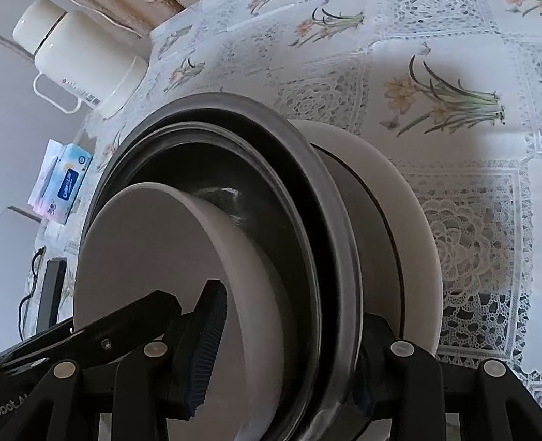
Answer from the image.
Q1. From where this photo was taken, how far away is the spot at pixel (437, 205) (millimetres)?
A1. Roughly 148 millimetres.

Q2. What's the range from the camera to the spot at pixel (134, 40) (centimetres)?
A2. Roughly 92.8 centimetres.

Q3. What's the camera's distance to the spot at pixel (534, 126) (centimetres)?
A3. Roughly 12.6 centimetres.

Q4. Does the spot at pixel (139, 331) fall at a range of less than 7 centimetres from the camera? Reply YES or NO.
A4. NO.

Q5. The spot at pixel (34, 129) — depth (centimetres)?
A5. Roughly 82.7 centimetres.

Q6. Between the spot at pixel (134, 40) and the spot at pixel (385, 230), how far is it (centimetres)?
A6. Roughly 116.0 centimetres.

